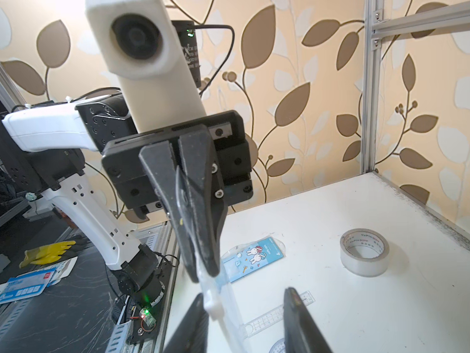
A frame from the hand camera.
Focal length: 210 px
**How much approach distance remains between the fingertips and the ruler at (272, 317)? (in centimetres)**
around 21.4 cm

**What vertical correction in the tool frame aligns the tool tip with the ruler at (272, 317)? (in centimetres)**
33.6 cm down

**Sideways, where's the ruler at (272, 317) compared to the fingertips? (in centimetres)**
6.3 cm to the right

